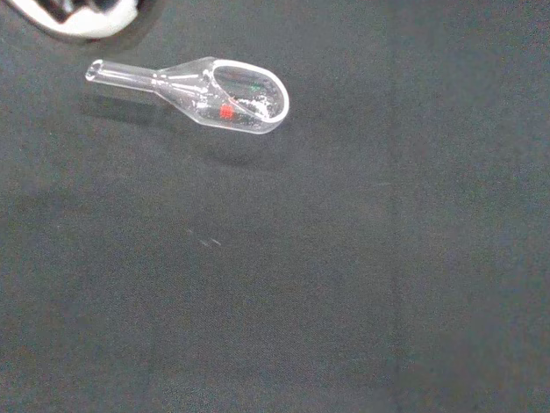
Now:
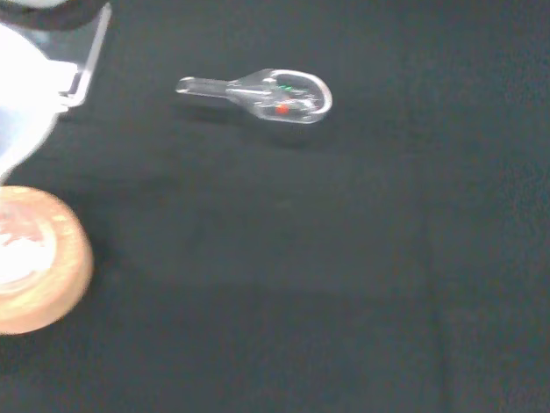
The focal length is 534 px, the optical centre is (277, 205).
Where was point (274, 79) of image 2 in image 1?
[217, 72]
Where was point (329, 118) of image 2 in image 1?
[287, 128]
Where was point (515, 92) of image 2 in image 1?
[528, 110]
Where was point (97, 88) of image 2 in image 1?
out of view
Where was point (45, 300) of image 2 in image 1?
out of view
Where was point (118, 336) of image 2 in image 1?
out of view
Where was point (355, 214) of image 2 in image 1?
[309, 259]
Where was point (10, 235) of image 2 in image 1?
out of view
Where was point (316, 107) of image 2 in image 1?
[270, 113]
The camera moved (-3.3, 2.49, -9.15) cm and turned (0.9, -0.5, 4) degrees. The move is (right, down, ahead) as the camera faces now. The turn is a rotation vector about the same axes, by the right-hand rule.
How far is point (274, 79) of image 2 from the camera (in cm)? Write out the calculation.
In image 1: (217, 72)
Lens distortion: small
Without the rotation = (217, 72) rotated by (-0.9, 0.5, -4) degrees = (213, 85)
Shift in x = 213 − 274 = -61 px
Pixels from centre = 213 − 277 = -64 px
Depth = (focal length × move right − pixels from centre × move ahead) / shift = (534 × (-3.3) − (-64) × (-9.15)) / (-61) = (-1762.2 − 585.6) / (-61) = -2347.8 / (-61) = 38.5 cm
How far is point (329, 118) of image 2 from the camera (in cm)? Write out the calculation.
In image 1: (287, 128)
Lens distortion: small
Without the rotation = (287, 128) rotated by (-0.9, 0.5, -4) degrees = (287, 136)
Shift in x = 287 − 329 = -42 px
Pixels from centre = 287 − 277 = 10 px
Depth = (focal length × move right − pixels from centre × move ahead) / shift = (534 × (-3.3) − 10 × (-9.15)) / (-42) = (-1762.2 − (-91.5)) / (-42) = -1670.7 / (-42) = 39.8 cm
